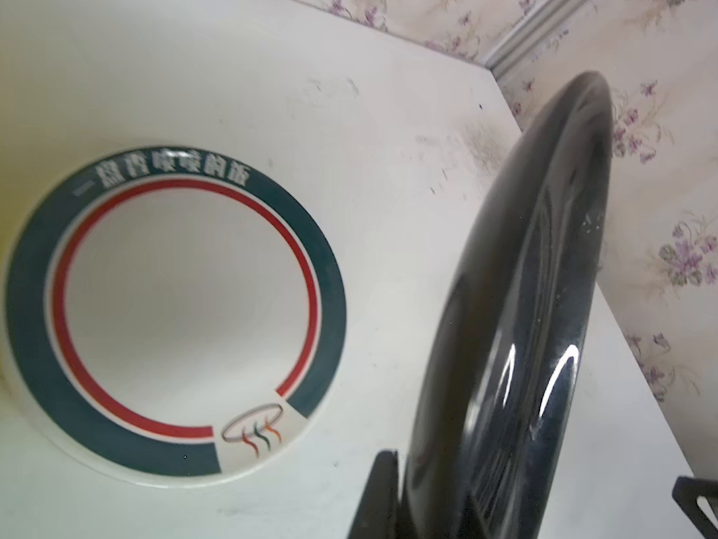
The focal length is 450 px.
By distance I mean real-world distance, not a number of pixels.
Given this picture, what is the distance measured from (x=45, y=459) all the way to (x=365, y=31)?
1.528 ft

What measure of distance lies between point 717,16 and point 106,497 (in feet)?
2.61

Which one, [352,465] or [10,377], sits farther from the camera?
[352,465]

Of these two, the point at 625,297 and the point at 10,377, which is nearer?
the point at 10,377

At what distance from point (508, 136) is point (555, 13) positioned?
8.84 inches

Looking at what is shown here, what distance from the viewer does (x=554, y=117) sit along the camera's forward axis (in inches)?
3.39

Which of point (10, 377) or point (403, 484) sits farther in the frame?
point (10, 377)

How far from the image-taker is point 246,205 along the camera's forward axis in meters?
0.31

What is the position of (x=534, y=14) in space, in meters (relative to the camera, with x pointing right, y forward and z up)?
(0.294, 0.677, 0.398)

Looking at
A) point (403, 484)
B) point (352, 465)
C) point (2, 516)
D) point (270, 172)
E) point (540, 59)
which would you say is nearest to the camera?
point (403, 484)

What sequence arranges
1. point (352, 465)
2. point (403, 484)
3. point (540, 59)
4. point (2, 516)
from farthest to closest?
point (540, 59) → point (352, 465) → point (2, 516) → point (403, 484)

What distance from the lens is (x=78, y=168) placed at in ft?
0.82

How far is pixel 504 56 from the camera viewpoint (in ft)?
2.40

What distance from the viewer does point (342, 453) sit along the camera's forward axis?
29.3cm

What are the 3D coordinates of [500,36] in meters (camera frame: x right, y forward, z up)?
(0.242, 0.699, 0.371)

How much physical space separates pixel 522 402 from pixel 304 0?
1.585ft

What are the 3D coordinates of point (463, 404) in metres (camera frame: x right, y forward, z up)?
(0.017, 0.072, -0.020)

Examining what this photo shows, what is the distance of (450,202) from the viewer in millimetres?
472

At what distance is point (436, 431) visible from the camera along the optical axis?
7.4 cm

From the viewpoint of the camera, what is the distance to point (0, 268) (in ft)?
0.71

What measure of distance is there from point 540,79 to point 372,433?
2.146 feet

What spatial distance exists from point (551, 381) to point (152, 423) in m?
0.19

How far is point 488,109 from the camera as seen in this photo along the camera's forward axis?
0.63 m
